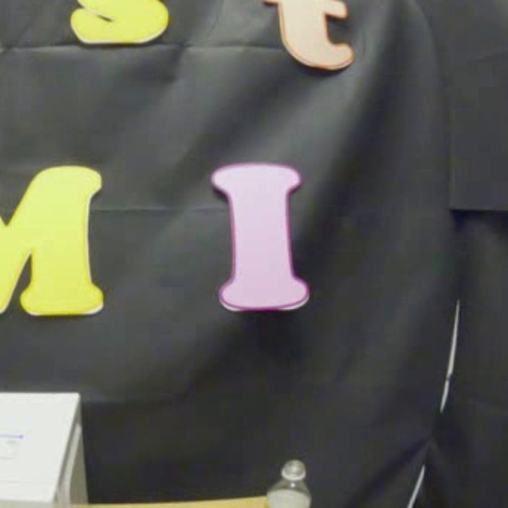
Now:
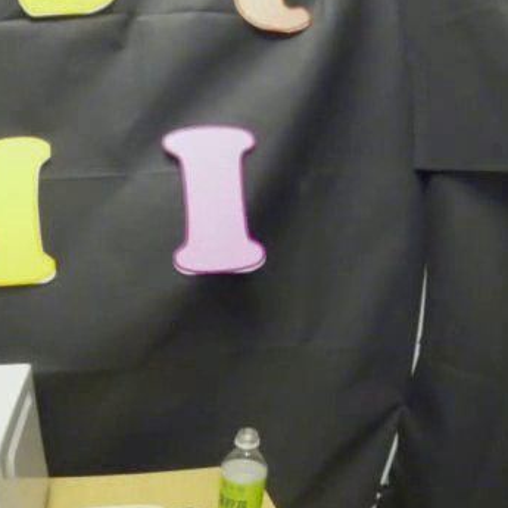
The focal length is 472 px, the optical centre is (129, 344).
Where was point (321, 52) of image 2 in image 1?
[363, 89]
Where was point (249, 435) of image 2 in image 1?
[296, 467]
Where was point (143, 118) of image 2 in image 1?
[192, 152]
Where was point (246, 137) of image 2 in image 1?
[292, 175]
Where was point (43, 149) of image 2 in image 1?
[94, 179]
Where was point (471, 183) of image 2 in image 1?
[503, 223]
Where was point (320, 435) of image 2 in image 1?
[352, 468]
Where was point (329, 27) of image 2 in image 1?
[370, 63]
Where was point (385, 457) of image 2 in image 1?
[410, 489]
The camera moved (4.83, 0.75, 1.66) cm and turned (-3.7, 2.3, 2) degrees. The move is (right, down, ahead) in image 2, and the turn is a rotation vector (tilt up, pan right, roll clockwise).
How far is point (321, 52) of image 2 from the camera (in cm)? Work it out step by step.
In image 1: (363, 89)
Lens distortion: too large to triangulate
Depth ≈ 70.9 cm
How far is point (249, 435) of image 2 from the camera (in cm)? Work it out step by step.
In image 1: (296, 467)
Lens distortion: too large to triangulate
Depth ≈ 57.6 cm
